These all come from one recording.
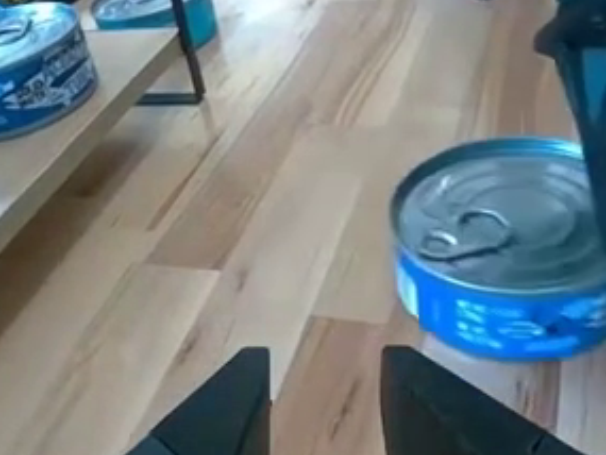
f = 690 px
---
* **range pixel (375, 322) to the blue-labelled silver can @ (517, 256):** 6 centimetres
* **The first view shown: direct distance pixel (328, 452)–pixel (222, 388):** 13 centimetres
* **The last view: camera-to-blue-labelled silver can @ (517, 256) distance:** 22 centimetres
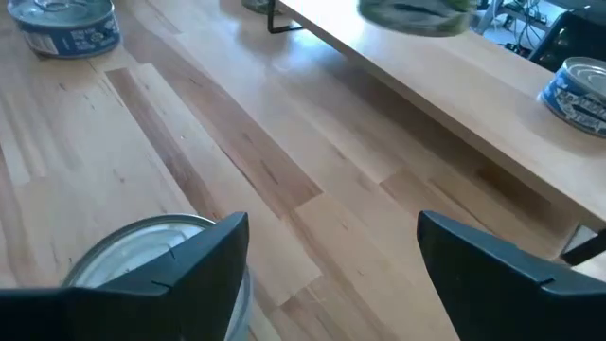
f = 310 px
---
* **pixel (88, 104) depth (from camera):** 26 centimetres
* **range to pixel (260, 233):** 21 centimetres
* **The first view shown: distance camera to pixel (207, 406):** 8 centimetres
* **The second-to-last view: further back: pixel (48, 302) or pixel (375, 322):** pixel (48, 302)
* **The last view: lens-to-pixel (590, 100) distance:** 26 centimetres
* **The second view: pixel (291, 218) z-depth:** 22 centimetres
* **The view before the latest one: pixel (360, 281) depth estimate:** 27 centimetres
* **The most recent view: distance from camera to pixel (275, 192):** 23 centimetres
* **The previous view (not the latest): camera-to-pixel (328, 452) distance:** 21 centimetres
